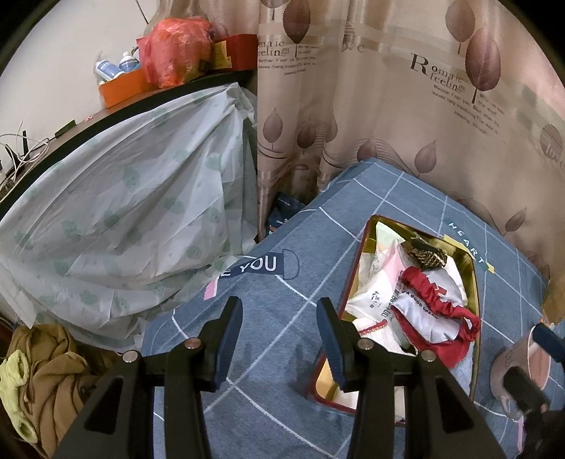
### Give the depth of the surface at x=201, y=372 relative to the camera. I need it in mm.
65 mm

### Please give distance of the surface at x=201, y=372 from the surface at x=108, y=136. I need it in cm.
52.0 cm

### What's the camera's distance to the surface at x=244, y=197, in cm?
77.9 cm

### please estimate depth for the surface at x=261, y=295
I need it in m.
0.242 m

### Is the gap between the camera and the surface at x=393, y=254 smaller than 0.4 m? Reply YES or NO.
YES

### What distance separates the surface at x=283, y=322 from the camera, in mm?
224 mm

